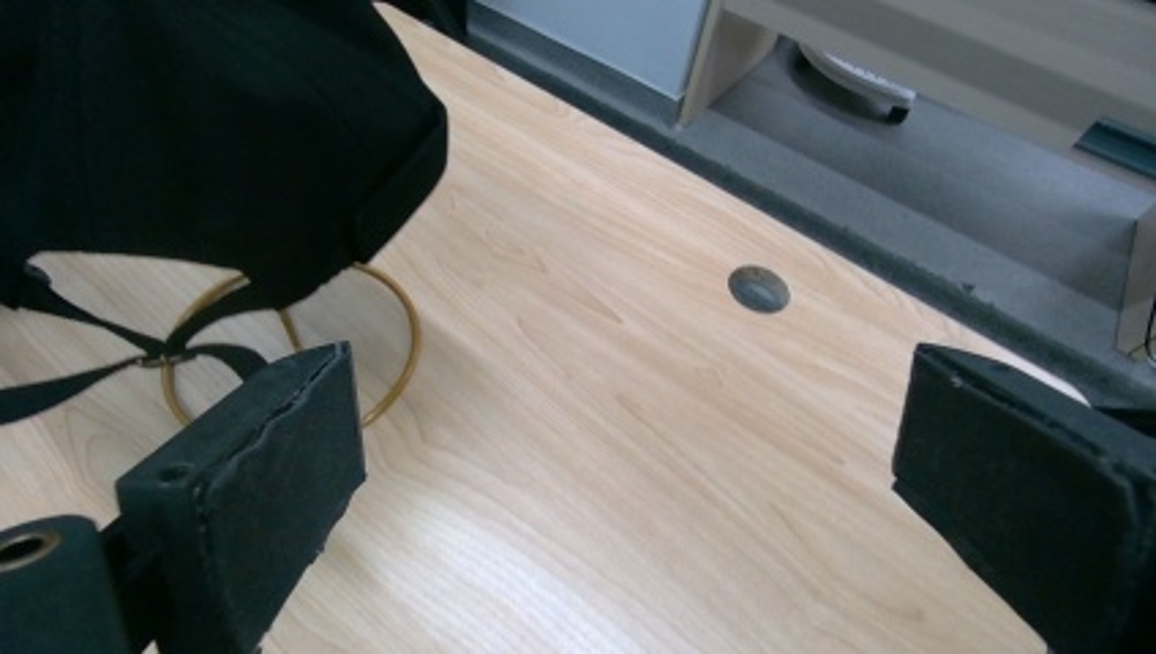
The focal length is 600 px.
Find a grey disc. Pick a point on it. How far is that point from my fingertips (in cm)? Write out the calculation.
Where the fingertips would meet: pixel (623, 361), depth ≈ 11.2 cm
Grey disc: pixel (756, 287), depth ≈ 47.7 cm
Ahead = object depth - fingertip depth = 47.7 - 11.2 = 36.5 cm
Right of the fingertips ≈ 13.6 cm
Down from the fingertips ≈ -3.8 cm
Total distance = sqrt(ahead^2 + right^2 + down^2) = sqrt(36.5^2 + 13.6^2 + (-3.8)^2) = 39.1 cm
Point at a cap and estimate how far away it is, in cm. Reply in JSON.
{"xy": [205, 134], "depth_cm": 19.3}
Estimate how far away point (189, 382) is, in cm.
36.5
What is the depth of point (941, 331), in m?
0.475
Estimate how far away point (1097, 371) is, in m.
1.275
